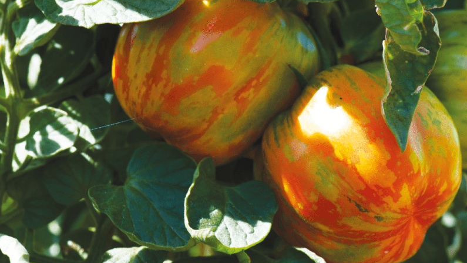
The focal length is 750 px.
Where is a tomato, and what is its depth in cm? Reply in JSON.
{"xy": [212, 67], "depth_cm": 26.3}
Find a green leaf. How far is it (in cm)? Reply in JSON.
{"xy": [126, 2], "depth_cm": 24.0}
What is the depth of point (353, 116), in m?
0.259
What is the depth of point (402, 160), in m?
0.255
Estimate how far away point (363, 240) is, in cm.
26.2
